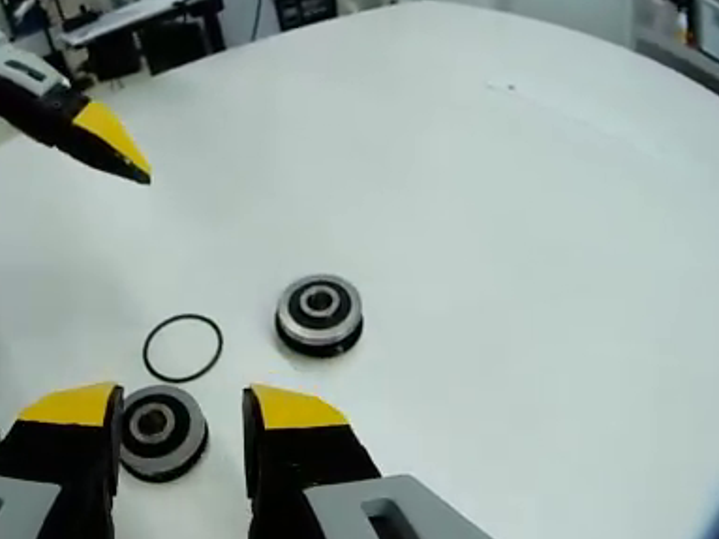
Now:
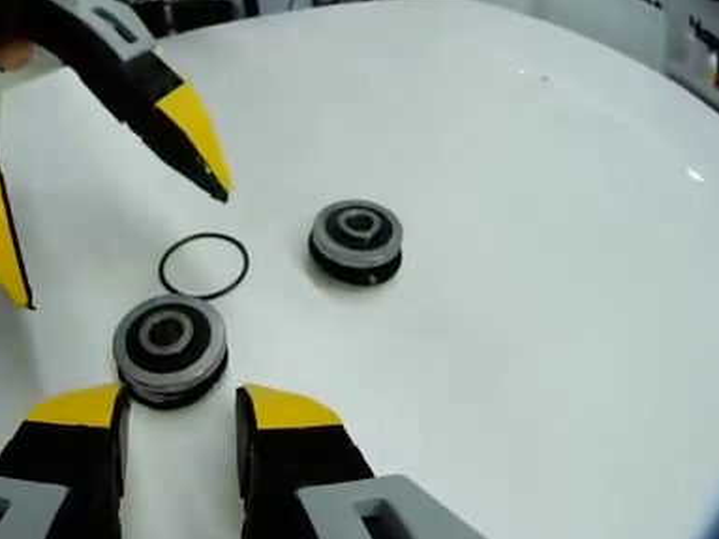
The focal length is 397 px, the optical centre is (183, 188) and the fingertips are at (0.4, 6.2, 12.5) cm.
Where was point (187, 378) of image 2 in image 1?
[173, 461]
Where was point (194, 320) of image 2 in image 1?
[175, 410]
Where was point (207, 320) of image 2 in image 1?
[186, 409]
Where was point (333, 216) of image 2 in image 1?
[295, 296]
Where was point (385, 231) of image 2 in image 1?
[345, 306]
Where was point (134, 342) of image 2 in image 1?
[126, 431]
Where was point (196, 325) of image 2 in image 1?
[177, 415]
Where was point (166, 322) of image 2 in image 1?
[151, 414]
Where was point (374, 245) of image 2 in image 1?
[336, 320]
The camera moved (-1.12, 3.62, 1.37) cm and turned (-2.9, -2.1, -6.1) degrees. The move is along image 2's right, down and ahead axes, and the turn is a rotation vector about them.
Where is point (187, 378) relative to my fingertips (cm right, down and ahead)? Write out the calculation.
Match in image 1: (173, 461)
Lens distortion: too large to triangulate
Depth by eye ≈ 12.0 cm
Right of the camera ≈ 0.1 cm
Down from the camera ≈ 6.2 cm
From the fingertips = (right, down, depth) - fingertips = (0.1, 6.2, 12.0) - (0.4, 6.2, 12.5) = (-0.3, 0.0, -0.5) cm
Between the fingers? yes
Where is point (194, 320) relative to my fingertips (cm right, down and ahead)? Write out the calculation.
Match in image 1: (175, 410)
Lens distortion: too large to triangulate
Depth by eye ≈ 13.9 cm
Right of the camera ≈ 0.4 cm
Down from the camera ≈ 4.8 cm
From the fingertips = (right, down, depth) - fingertips = (0.4, 4.8, 13.9) - (0.4, 6.2, 12.5) = (0.0, -1.4, 1.4) cm
Between the fingers? maybe
